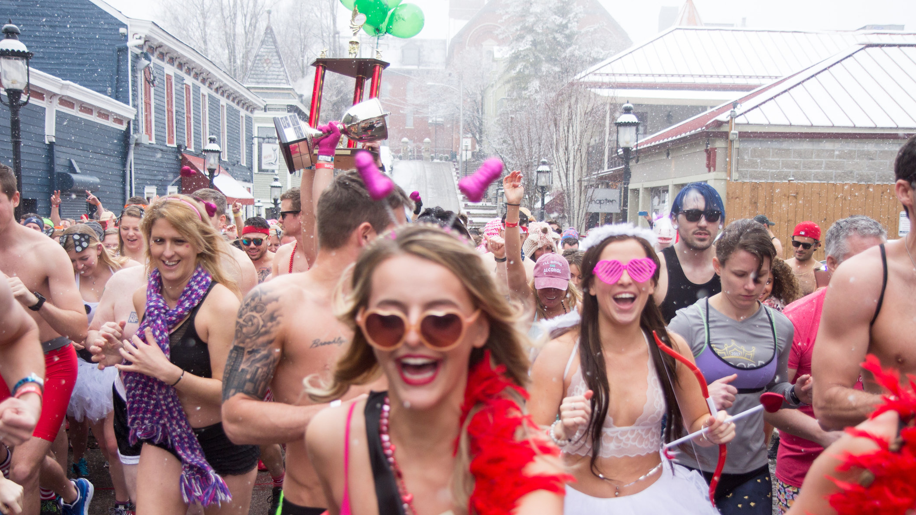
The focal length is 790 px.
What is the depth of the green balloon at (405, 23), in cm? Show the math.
Endpoints: (386, 20), (424, 20)
Real size ≈ 22.1 cm
Apparent size = 424 − 386 = 38 px
Depth = focal length × real size / apparent size = 790 × 22.1 / 38 = 459.4 cm
